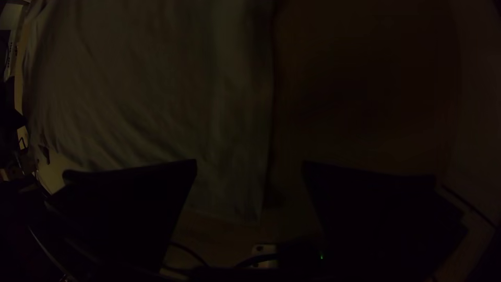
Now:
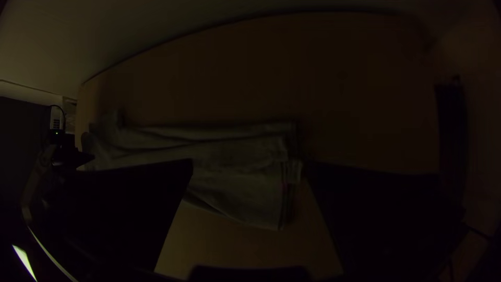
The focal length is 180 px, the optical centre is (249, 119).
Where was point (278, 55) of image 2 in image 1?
out of view
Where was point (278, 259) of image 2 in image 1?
[247, 69]
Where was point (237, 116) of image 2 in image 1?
out of view
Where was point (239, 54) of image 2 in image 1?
out of view
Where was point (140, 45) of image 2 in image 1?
out of view
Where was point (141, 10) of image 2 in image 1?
out of view
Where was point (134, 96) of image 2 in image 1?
out of view
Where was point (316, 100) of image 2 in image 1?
out of view
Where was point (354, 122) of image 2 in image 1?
out of view
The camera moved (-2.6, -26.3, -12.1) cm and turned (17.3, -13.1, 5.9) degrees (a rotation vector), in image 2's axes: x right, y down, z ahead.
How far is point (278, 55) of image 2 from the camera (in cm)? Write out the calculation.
In image 1: out of view, so can't triangulate
Depth by eye ≈ 29.8 cm
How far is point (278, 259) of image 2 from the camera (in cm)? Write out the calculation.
In image 1: (247, 69)
Lens distortion: too large to triangulate
Depth by eye ≈ 25.9 cm
